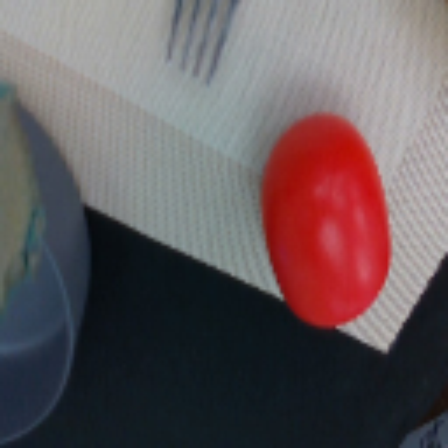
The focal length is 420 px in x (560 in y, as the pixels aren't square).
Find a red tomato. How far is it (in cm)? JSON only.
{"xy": [327, 218], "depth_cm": 16.5}
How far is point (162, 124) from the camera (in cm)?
18.8
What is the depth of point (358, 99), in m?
0.184
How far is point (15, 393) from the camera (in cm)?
22.8
